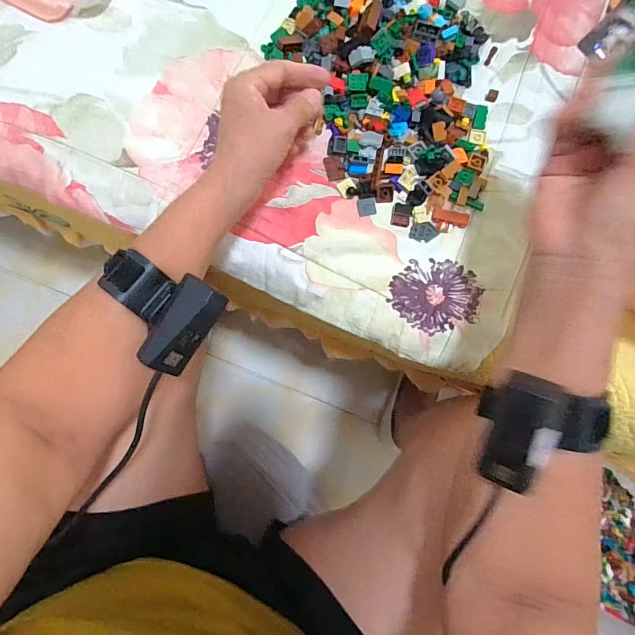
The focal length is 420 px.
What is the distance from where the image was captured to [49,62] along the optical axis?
15.41 inches

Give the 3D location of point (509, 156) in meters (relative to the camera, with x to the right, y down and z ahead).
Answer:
(0.186, -0.156, 0.409)

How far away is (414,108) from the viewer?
40.0cm

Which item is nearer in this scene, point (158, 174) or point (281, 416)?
point (158, 174)

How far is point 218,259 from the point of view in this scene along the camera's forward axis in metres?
0.398

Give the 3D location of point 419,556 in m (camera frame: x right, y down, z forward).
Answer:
(0.084, 0.199, 0.363)

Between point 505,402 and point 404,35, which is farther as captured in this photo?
point 404,35

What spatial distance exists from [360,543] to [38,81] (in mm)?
544

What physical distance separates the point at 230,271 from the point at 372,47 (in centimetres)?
25.6

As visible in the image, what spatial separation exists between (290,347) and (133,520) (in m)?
0.426

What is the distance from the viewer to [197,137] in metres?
0.394

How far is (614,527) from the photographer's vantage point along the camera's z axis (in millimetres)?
810

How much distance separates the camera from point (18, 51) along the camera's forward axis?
0.393m

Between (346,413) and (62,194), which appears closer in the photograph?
(62,194)

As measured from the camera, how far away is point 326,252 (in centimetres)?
38.5

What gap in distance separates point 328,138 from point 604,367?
11.54 inches

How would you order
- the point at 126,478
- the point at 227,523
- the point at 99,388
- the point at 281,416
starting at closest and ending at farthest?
the point at 99,388 < the point at 126,478 < the point at 227,523 < the point at 281,416

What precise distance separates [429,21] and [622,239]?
0.293 metres

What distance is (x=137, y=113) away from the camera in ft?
1.279

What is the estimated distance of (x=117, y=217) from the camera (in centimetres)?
39.7

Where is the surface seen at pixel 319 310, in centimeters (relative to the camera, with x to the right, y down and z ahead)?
(0.1, -0.7, 40.3)

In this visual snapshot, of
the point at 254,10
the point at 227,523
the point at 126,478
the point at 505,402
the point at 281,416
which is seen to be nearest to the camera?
the point at 505,402
